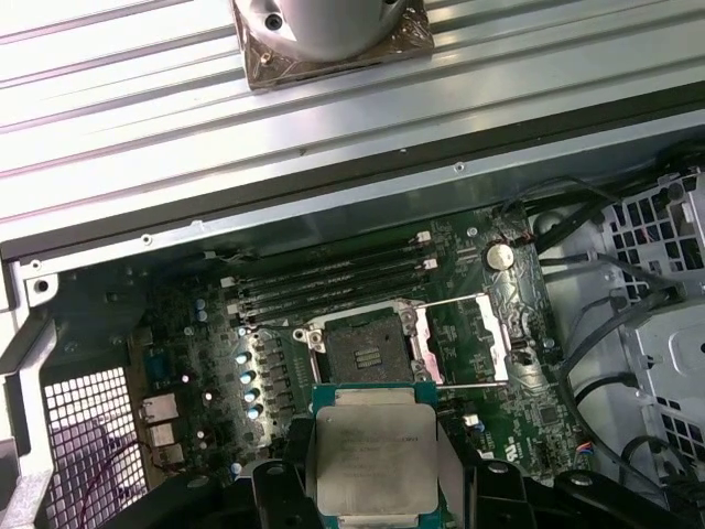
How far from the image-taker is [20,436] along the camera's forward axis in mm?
198

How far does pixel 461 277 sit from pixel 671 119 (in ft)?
0.559

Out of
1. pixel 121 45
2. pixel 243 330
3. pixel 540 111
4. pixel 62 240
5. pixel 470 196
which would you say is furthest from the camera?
pixel 121 45

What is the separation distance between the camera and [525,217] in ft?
1.091

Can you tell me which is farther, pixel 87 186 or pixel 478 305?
pixel 87 186

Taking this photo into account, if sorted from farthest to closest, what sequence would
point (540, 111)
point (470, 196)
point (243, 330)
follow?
1. point (540, 111)
2. point (243, 330)
3. point (470, 196)

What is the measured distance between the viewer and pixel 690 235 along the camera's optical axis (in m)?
0.261

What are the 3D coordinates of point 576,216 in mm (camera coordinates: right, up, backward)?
(177, 41, -340)

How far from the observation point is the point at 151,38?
377 mm

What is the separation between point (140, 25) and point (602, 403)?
19.47 inches

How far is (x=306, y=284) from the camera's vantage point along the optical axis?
13.08 inches

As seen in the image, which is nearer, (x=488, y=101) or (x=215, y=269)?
(x=215, y=269)

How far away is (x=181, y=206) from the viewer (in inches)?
7.40

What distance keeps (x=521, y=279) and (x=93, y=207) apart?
352 millimetres

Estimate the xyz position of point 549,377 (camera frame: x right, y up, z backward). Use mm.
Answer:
(149, -81, -325)

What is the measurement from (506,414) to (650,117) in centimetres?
22.2

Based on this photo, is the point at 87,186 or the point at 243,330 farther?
the point at 87,186

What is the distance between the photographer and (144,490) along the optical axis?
11.20 inches

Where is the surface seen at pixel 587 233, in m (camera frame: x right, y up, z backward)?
(0.191, 0.029, -0.349)

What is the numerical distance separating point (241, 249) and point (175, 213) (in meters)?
0.127

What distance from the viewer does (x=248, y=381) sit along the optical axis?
32.1 centimetres

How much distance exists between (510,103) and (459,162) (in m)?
0.210

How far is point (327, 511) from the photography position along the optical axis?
0.153m
